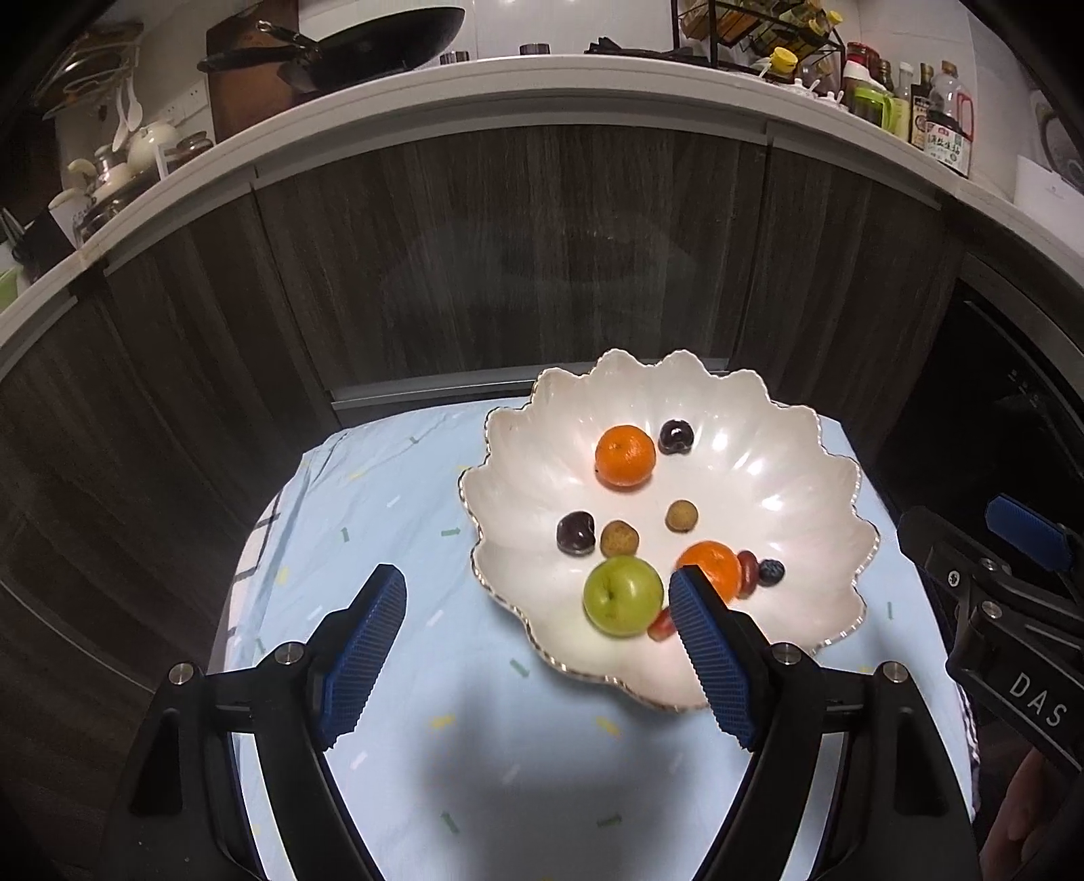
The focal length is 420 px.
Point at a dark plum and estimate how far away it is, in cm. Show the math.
Location: (576, 533)
Opposite edges: (576, 511), (576, 556)
Apparent span = 556 - 511 = 45 px
True span ~ 3.1 cm
Depth = focal length * true span / apparent span = 420 * 3.1 / 45 = 28.9 cm
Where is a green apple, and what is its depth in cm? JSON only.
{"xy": [622, 595], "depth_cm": 22.1}
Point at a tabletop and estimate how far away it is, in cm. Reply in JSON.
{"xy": [421, 746], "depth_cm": 20.1}
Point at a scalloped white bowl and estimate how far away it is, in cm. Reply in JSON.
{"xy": [800, 488], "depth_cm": 28.2}
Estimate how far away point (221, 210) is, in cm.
32.2
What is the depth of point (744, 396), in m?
0.322
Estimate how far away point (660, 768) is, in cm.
18.6
